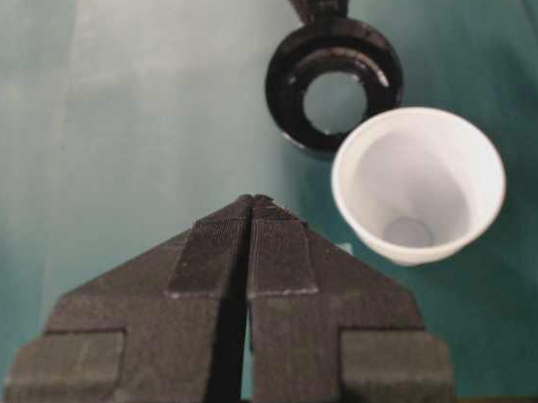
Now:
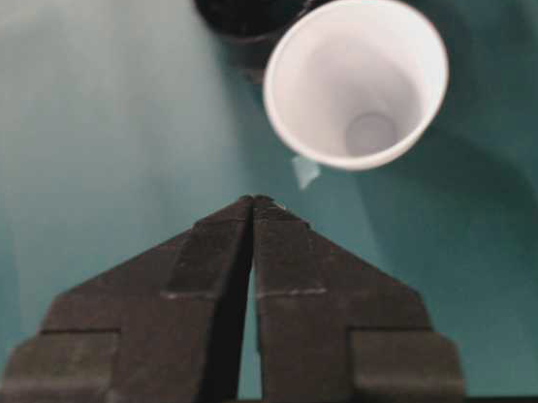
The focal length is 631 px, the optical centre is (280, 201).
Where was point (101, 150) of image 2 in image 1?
[147, 209]
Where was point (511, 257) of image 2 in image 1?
[527, 380]
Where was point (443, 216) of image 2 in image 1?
[465, 329]
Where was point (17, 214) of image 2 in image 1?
[53, 252]
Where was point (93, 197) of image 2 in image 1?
[129, 250]
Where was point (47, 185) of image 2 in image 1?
[89, 231]
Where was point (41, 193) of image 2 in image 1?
[80, 237]
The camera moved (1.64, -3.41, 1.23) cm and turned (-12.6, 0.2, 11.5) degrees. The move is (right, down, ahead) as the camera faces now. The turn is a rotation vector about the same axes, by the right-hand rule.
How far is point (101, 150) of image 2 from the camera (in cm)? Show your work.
Match in image 1: (147, 209)
Lens distortion: small
Corrected for the turn = (147, 209) rotated by (12.6, -0.2, -11.5) degrees = (133, 97)
Parallax in y = 97 - 150 = -53 px
Pixels from centre = 97 - 201 = -104 px
Depth = (focal length · move down - pixels from centre · move ahead) / parallax = (631 · (-3.41) - (-104) · 1.23) / (-53) = (-2151.71 - (-127.92)) / (-53) = -2023.79 / (-53) = 38.2 cm
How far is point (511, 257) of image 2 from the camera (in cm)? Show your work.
Match in image 1: (527, 380)
Lens distortion: small
Corrected for the turn = (527, 380) rotated by (12.6, -0.2, -11.5) degrees = (534, 187)
Parallax in y = 187 - 257 = -70 px
Pixels from centre = 187 - 201 = -14 px
Depth = (focal length · move down - pixels from centre · move ahead) / parallax = (631 · (-3.41) - (-14) · 1.23) / (-70) = (-2151.71 - (-17.22)) / (-70) = -2134.49 / (-70) = 30.5 cm
